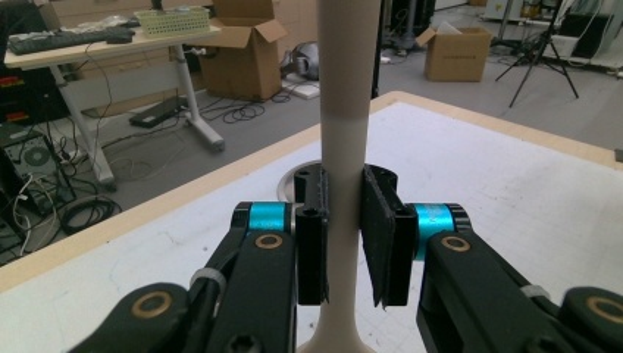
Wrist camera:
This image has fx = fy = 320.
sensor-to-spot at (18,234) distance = 1.24 m
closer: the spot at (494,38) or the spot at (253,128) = The spot at (253,128)
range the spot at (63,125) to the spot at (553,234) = 2.65 m
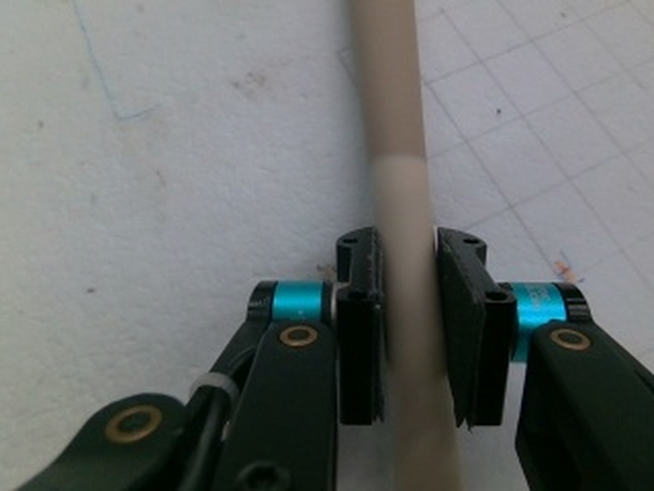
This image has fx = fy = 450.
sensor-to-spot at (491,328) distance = 0.07 m
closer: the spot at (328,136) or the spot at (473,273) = The spot at (473,273)
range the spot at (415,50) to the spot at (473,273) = 0.09 m
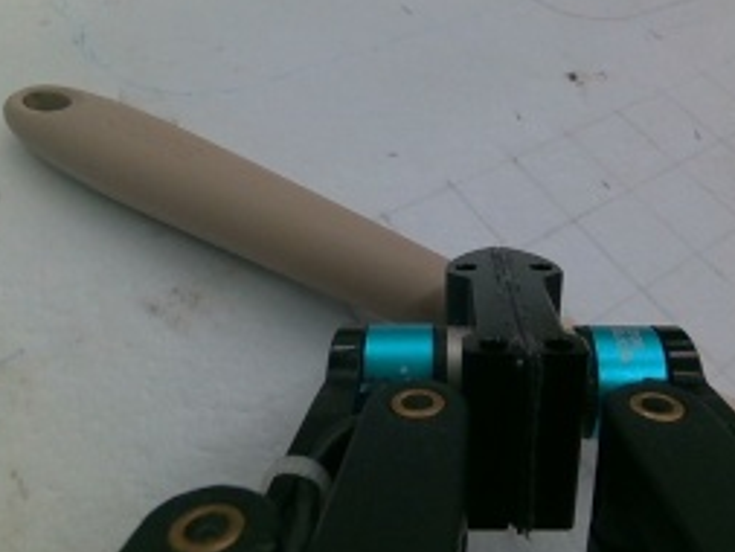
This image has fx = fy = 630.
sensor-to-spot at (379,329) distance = 0.08 m
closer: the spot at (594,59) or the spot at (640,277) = The spot at (640,277)
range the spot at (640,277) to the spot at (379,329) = 0.08 m
